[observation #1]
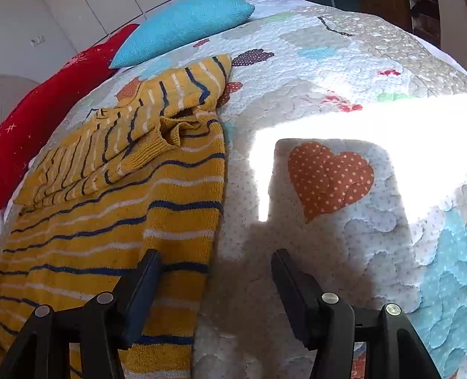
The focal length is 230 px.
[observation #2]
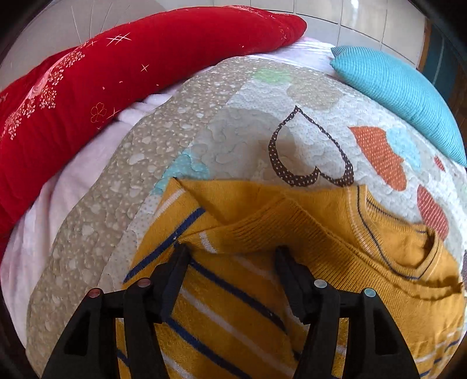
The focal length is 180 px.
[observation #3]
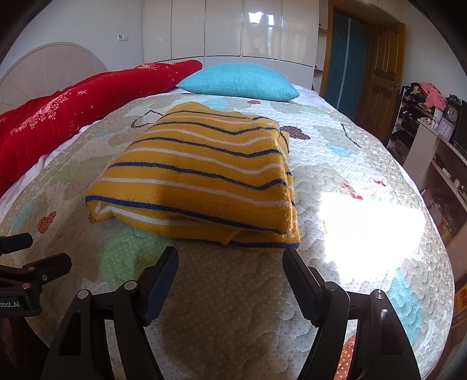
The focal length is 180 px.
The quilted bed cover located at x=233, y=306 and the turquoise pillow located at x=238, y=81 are 64.1 cm apart.
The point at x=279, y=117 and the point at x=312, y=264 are 39.4 cm apart.
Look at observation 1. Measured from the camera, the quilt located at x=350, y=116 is 16.6 cm away.
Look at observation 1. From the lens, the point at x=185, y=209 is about 14.6 cm away.
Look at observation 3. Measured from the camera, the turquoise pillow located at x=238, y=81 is 52.5 cm away.
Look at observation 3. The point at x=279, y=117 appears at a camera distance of 42.0 cm.
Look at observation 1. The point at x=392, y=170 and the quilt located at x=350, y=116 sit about 6.4 cm from each other.
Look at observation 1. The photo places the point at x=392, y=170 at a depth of 12.4 cm.
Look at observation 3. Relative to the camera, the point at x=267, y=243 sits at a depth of 14.5 cm.
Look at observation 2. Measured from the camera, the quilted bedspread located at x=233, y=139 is 18.7 cm away.
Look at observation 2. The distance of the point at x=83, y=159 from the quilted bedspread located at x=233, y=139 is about 22.8 cm.
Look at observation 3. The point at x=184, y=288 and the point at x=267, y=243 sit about 7.6 cm from each other.
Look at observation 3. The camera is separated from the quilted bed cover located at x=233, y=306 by 12.0 cm.
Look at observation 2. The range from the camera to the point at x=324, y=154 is 17.8 cm.
